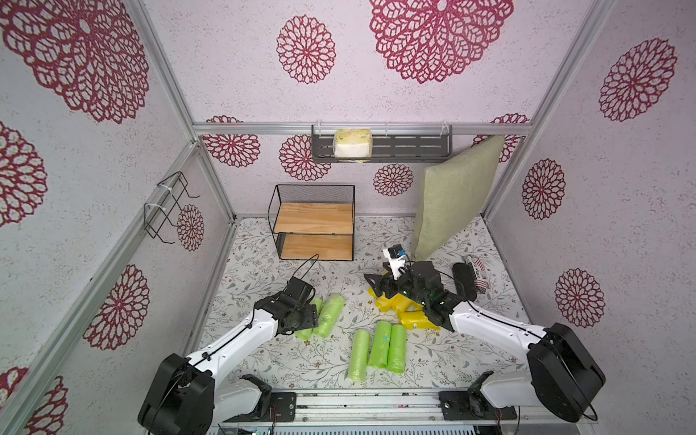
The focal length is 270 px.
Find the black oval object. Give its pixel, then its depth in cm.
(466, 270), 102.4 cm
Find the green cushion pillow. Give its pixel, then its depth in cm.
(455, 187), 85.9 cm
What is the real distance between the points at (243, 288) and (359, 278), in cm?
43.5
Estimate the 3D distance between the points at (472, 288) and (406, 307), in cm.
26.1
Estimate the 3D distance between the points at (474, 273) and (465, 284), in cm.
5.4
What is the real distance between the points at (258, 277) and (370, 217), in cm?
57.0
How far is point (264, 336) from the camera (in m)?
0.555
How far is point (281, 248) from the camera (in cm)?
107.6
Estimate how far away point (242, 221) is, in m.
1.225
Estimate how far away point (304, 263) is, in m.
1.080
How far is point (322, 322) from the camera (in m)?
0.876
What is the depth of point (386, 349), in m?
0.820
